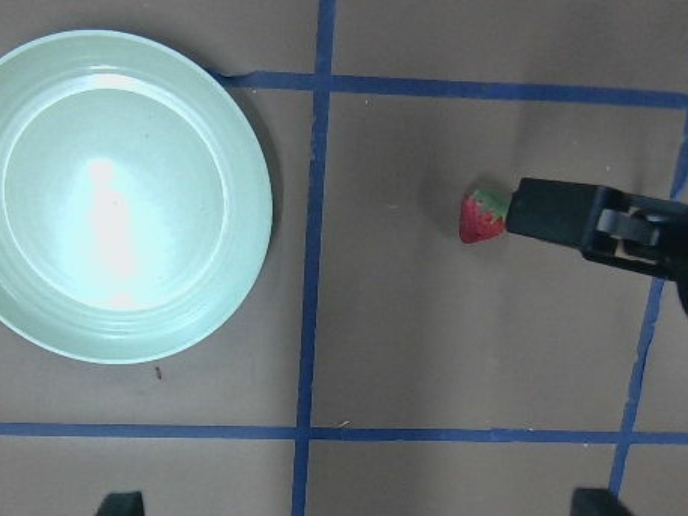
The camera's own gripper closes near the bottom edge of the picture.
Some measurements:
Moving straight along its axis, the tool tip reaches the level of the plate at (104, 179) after 29cm.
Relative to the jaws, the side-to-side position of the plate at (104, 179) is 14cm to the left.
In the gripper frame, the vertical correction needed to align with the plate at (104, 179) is 8cm up.
